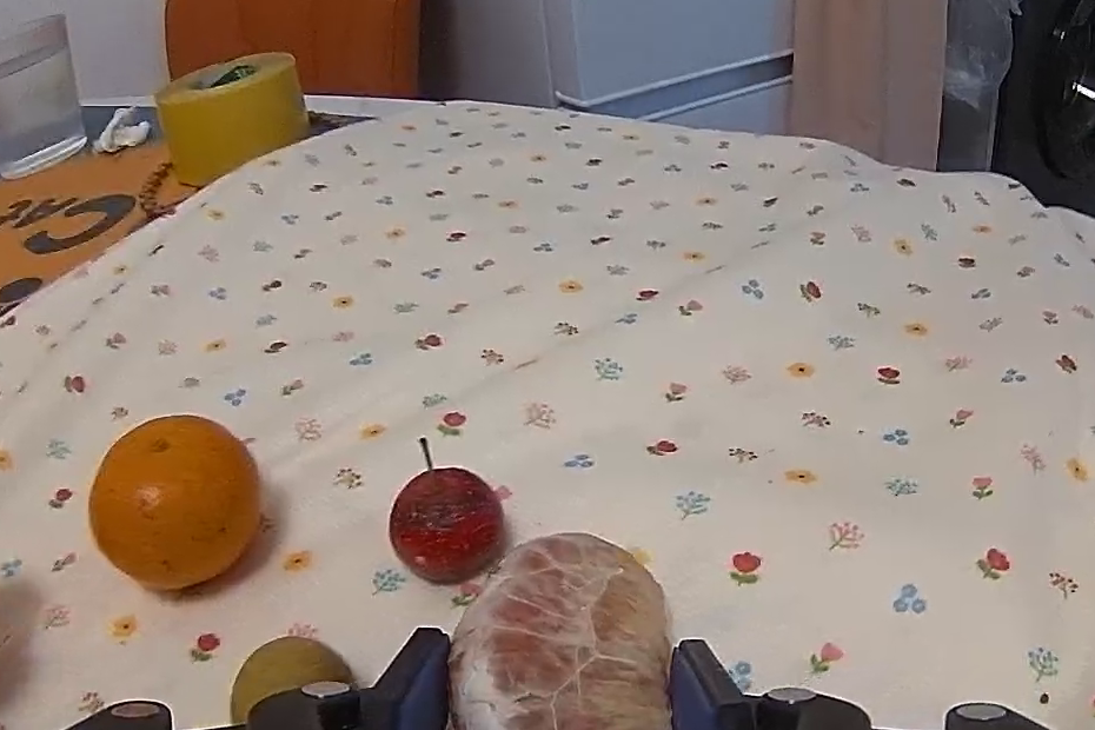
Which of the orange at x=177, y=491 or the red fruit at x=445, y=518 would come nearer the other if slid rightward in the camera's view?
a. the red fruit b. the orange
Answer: b
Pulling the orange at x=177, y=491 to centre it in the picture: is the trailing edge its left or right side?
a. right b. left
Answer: b
